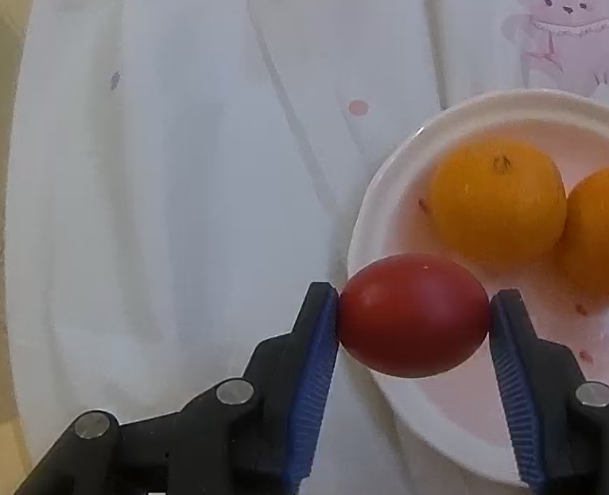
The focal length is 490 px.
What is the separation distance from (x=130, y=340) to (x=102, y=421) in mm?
144

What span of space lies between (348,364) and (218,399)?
13.7 cm

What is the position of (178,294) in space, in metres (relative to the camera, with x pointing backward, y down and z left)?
(-0.219, 0.022, 0.058)

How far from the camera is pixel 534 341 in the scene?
0.296 ft

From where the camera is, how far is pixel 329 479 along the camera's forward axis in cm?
20.1

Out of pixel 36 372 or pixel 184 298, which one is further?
pixel 36 372

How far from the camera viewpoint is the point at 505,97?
0.23 metres

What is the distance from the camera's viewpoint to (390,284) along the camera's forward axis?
0.11 metres

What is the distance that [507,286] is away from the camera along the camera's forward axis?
8.89 inches

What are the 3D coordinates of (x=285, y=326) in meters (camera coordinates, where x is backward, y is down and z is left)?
(-0.221, 0.036, 0.009)

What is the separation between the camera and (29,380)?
0.25m

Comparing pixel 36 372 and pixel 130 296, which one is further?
pixel 36 372

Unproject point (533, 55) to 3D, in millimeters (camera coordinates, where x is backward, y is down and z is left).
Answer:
(-252, -114, -134)

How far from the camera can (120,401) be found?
210mm

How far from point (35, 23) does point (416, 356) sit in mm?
318

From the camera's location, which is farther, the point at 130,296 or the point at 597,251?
the point at 130,296

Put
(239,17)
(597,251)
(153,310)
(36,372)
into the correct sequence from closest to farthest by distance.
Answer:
1. (597,251)
2. (153,310)
3. (36,372)
4. (239,17)

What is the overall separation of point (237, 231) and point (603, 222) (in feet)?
0.56

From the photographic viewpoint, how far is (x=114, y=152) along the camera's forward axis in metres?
0.24

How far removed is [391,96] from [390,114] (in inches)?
0.45

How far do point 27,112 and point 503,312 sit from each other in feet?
0.98

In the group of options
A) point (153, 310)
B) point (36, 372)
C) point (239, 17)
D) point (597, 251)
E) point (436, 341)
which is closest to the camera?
point (436, 341)

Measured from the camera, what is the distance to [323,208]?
238 mm
